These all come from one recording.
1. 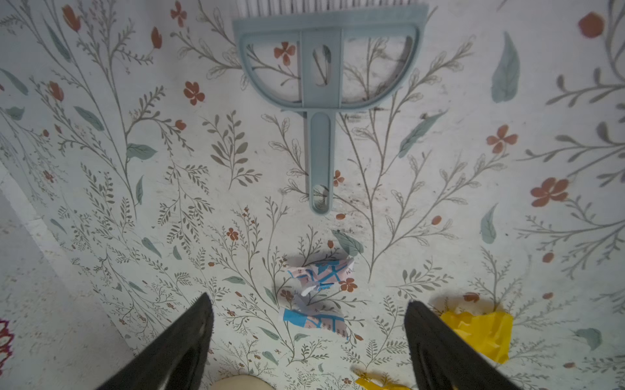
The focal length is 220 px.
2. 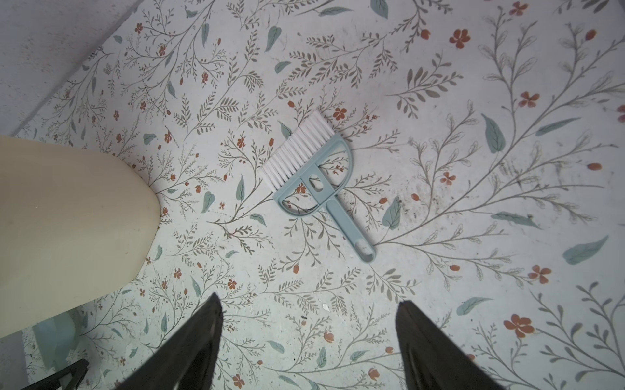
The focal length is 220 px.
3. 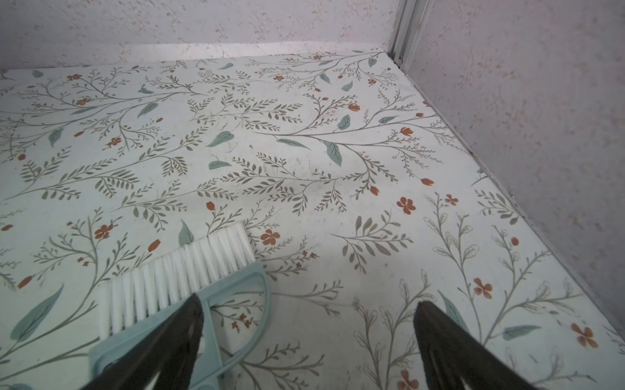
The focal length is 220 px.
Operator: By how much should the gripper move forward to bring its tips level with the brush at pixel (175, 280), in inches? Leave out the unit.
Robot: 2.1
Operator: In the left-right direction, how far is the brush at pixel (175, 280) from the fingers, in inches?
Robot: left: 3.8
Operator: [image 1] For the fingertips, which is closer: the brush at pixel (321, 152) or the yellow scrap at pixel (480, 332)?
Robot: brush
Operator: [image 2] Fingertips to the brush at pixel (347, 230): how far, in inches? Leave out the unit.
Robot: 6.1
